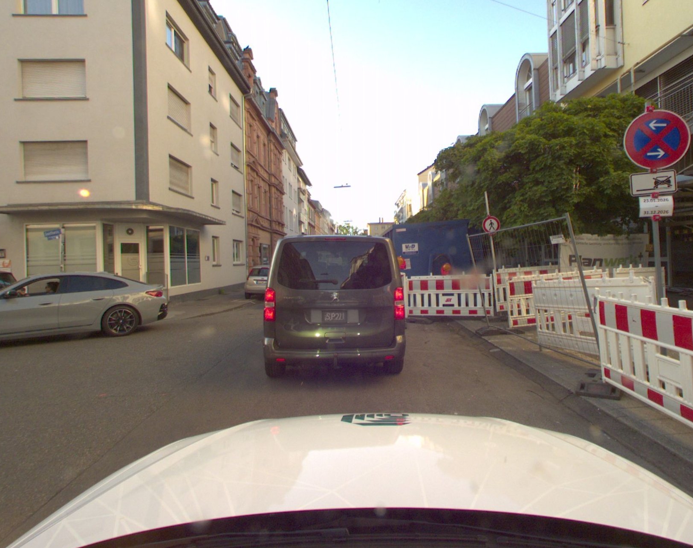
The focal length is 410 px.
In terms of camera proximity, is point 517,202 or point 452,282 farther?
point 452,282

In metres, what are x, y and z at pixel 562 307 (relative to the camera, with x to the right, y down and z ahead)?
(3.11, 0.47, 5.79)

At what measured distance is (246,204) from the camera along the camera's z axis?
26.4 m

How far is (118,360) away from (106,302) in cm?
286

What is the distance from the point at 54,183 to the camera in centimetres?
1411

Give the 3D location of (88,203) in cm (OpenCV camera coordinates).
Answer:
(-847, -232, 1407)

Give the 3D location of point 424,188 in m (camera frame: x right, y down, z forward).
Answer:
(11.21, -12.01, 57.50)

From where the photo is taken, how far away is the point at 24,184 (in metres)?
14.1

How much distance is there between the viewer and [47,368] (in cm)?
678

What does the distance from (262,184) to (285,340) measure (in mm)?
27978

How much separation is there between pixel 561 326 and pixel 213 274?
1743 cm

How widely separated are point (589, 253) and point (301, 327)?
7771mm

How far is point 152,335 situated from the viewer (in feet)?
31.1

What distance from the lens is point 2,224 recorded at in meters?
14.2

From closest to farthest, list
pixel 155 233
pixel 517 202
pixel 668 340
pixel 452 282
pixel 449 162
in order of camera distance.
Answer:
pixel 668 340
pixel 517 202
pixel 452 282
pixel 449 162
pixel 155 233

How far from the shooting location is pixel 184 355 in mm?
7158

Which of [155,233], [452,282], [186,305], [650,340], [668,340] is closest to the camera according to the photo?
[668,340]

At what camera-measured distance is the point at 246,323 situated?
10595 millimetres

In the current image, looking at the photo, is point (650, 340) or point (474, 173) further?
point (474, 173)

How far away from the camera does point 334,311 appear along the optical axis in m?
5.18

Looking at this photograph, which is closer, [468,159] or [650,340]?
[650,340]

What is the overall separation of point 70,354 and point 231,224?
53.9 feet

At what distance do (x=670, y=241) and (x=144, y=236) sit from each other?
18.7 meters
